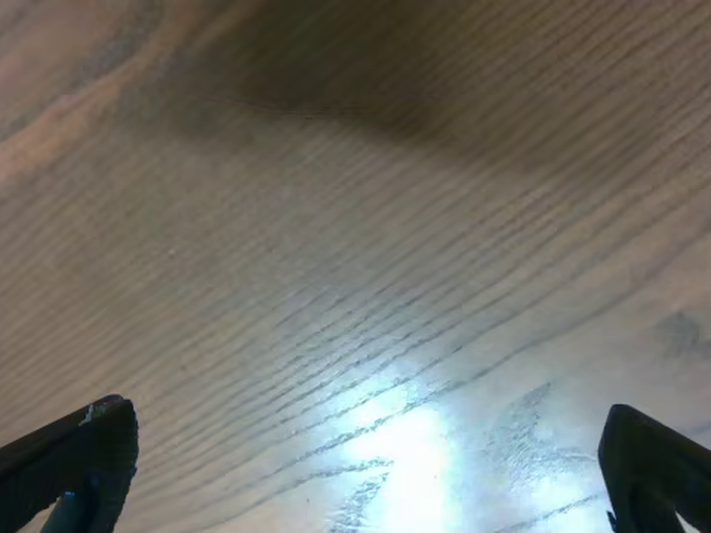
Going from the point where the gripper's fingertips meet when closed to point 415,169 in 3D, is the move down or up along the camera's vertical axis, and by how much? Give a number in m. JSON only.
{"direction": "up", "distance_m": 0.071}

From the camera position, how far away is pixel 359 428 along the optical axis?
7.91 inches

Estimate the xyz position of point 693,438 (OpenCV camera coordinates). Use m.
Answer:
(0.136, 0.069, 0.190)

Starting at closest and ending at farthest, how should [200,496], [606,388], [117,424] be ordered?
[117,424]
[606,388]
[200,496]

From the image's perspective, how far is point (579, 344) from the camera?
0.611 feet

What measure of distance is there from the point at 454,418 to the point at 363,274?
70mm

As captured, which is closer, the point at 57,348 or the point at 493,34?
the point at 493,34

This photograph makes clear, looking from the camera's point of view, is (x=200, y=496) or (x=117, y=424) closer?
(x=117, y=424)

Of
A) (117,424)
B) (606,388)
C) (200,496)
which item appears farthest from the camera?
(200,496)

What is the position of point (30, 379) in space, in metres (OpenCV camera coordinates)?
(-0.141, 0.049, 0.210)

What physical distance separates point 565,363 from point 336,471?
105 millimetres

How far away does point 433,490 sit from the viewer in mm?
204

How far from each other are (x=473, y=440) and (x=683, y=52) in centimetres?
16.4

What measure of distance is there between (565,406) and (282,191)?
14.1 centimetres

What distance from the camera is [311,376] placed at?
0.650 feet

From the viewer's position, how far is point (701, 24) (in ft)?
0.529

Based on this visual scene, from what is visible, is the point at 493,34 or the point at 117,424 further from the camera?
the point at 493,34

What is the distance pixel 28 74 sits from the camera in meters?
0.185

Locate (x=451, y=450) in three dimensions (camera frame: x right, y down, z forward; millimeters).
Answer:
(40, 77, 199)

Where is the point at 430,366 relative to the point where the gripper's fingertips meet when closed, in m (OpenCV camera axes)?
(0.029, 0.006, 0.098)

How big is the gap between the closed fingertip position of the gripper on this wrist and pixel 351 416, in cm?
10.9

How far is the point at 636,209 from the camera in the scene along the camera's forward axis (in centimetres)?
17.5

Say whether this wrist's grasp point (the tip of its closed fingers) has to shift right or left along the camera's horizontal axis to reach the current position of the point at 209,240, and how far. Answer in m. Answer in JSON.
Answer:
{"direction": "left", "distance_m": 0.059}

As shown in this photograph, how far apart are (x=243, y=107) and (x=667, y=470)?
0.548 feet

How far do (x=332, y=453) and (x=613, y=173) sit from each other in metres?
0.157

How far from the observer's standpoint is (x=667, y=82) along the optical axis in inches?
6.53

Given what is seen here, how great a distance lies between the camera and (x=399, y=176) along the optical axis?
18.0 cm
